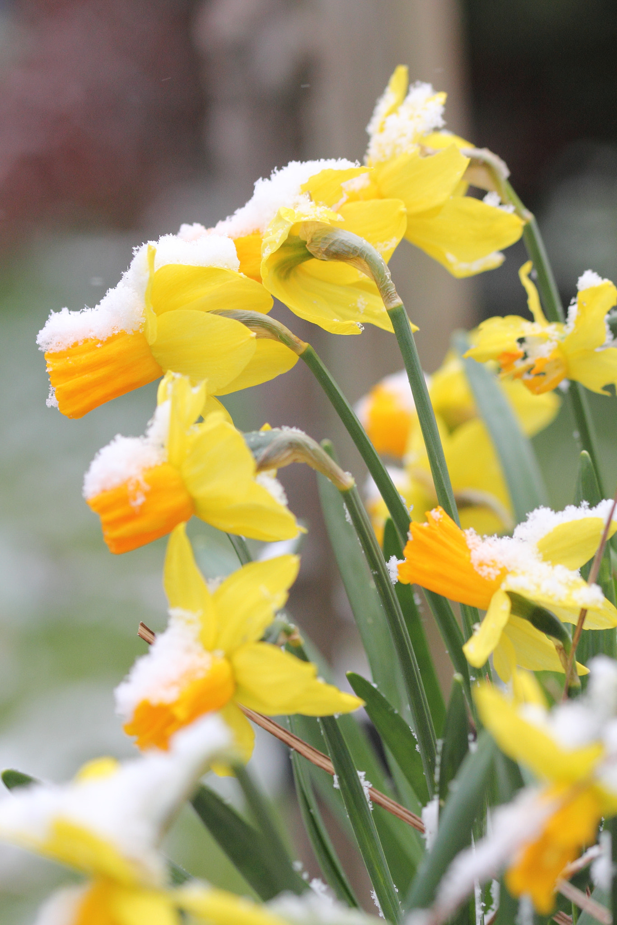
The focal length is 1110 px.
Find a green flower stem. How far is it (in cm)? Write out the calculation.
Location: (557, 315)
Opposite edges: (507, 184), (604, 495)
Size in pixels = sqrt((604 - 507)^2 + (495 - 184)^2) = 326 px
Real size ≈ 8.4 cm
Distance from the camera = focal length * real size / size in pixels = 1110 * 8.4 / 326 = 28.6 cm
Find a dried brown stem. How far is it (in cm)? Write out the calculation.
Location: (312, 751)
Opposite edges: (137, 632), (423, 832)
Size in pixels = sqrt((423 - 137)^2 + (832 - 632)^2) = 349 px
Real size ≈ 7.3 cm
Distance from the camera = focal length * real size / size in pixels = 1110 * 7.3 / 349 = 23.2 cm
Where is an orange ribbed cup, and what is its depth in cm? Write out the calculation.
Location: (100, 371)
Opposite edges: (53, 388), (151, 352)
Size in pixels = sqrt((151 - 53)^2 + (388 - 352)^2) = 104 px
Real size ≈ 2.1 cm
Distance from the camera = focal length * real size / size in pixels = 1110 * 2.1 / 104 = 22.4 cm
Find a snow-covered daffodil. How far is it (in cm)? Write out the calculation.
Location: (163, 328)
Opposite edges: (48, 362), (268, 296)
Size in pixels = sqrt((268 - 48)^2 + (362 - 296)^2) = 230 px
Real size ≈ 4.6 cm
Distance from the camera = focal length * real size / size in pixels = 1110 * 4.6 / 230 = 22.2 cm
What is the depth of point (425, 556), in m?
0.203
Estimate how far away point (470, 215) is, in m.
0.263
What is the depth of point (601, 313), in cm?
24.8
